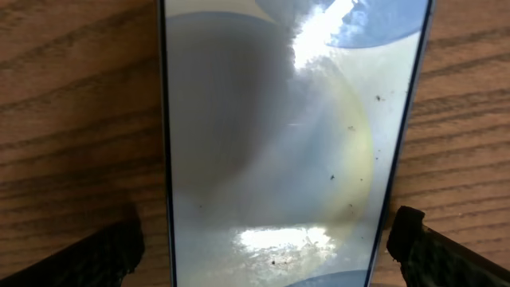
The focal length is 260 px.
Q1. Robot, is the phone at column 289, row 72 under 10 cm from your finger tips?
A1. yes

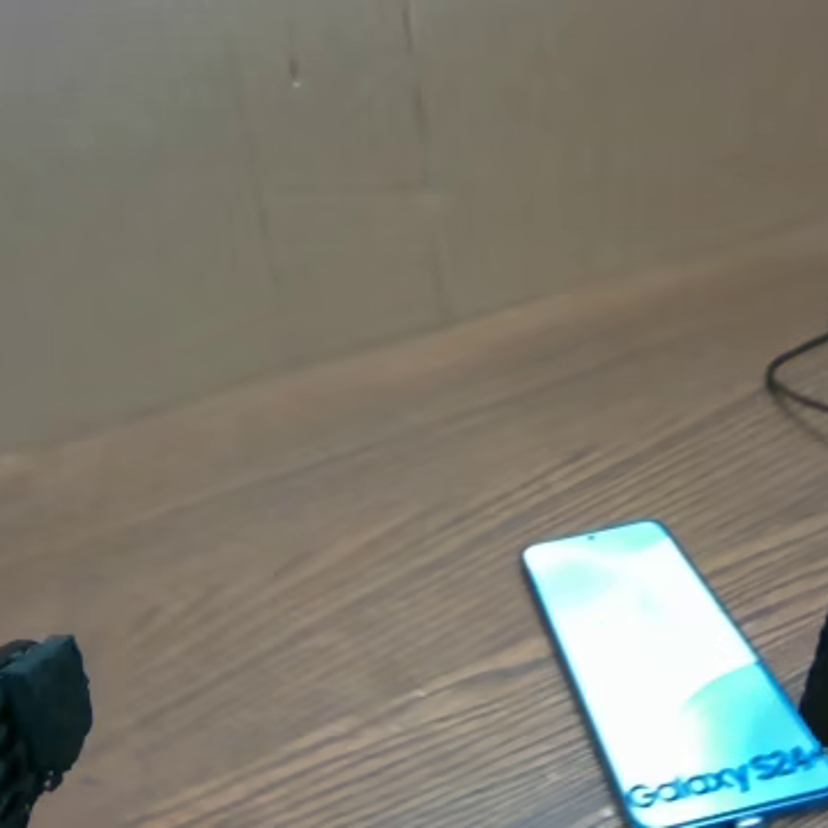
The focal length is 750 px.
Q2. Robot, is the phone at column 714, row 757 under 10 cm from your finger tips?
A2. no

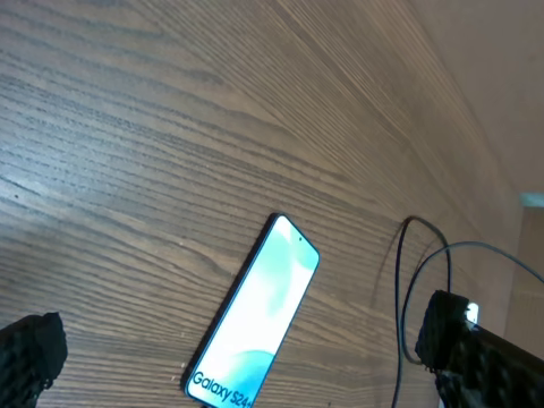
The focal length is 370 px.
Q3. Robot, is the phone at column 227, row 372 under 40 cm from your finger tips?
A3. yes

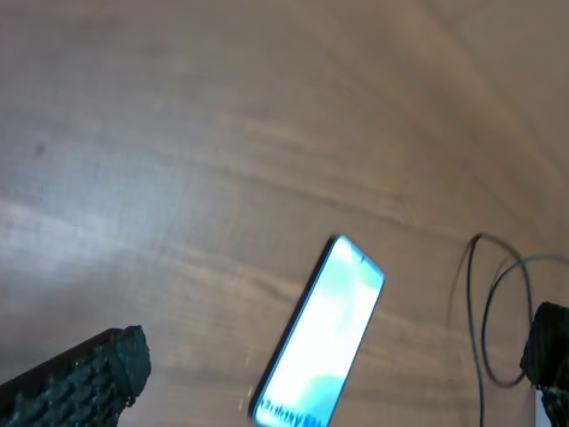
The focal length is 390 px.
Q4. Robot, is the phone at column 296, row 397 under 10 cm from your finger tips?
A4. no

